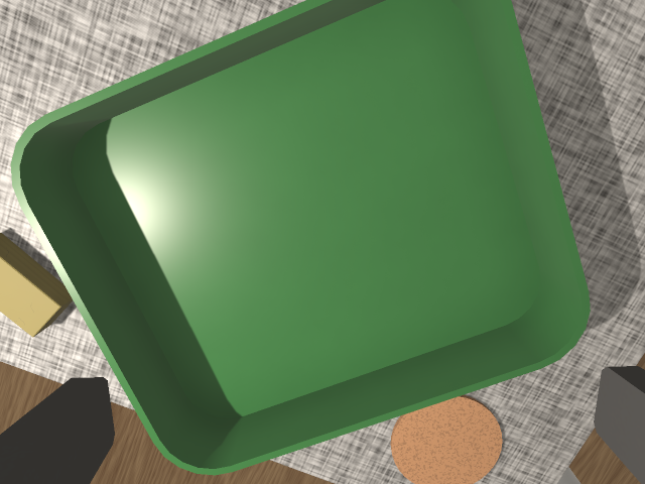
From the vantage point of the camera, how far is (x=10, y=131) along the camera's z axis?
0.307m

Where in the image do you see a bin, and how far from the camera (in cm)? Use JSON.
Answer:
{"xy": [311, 225], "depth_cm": 31.9}

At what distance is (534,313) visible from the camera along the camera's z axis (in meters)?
0.325

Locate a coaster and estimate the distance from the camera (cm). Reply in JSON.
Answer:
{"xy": [446, 443], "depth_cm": 36.1}

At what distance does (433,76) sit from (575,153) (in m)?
0.113

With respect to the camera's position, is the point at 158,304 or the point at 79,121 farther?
the point at 158,304

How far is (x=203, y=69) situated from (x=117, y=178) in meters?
0.102

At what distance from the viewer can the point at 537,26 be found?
11.36 inches

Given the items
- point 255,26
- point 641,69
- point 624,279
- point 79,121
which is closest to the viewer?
point 255,26

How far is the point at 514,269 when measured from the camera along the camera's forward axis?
0.326 metres

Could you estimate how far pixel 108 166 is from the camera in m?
0.310

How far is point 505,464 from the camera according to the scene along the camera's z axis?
370mm

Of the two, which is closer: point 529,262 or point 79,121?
point 79,121

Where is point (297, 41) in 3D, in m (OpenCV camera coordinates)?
(-0.016, -0.129, 0.289)

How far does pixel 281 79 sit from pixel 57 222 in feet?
0.551

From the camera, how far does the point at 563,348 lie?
11.06 inches

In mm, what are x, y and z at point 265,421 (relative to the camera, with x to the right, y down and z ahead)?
(-43, 135, 338)

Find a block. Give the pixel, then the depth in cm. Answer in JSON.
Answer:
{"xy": [28, 290], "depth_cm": 31.2}

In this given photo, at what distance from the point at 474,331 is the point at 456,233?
0.255 feet

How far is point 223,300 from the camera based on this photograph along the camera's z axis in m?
0.333
